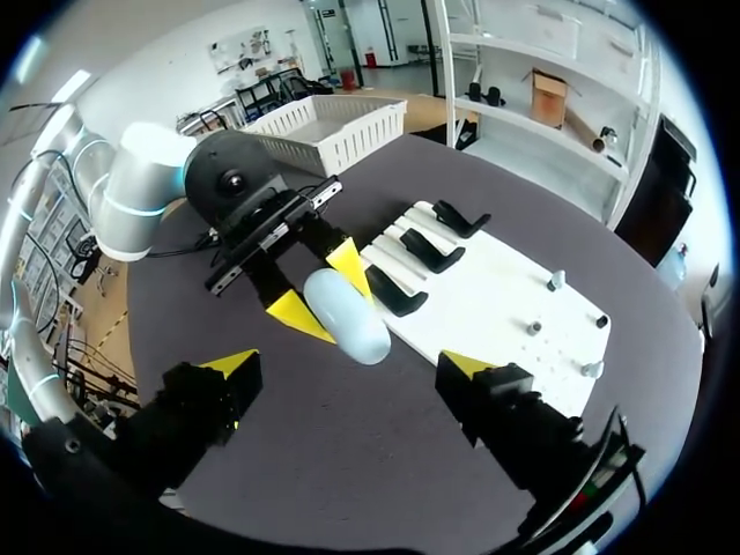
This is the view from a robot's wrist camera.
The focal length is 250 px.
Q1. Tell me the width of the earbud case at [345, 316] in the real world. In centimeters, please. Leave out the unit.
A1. 2.3

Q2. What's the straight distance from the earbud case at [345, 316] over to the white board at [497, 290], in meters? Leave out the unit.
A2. 0.183

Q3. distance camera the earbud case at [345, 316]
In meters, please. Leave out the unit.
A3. 0.105

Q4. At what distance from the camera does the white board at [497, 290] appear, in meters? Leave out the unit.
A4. 0.214

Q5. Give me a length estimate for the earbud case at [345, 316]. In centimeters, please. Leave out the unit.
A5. 5.2

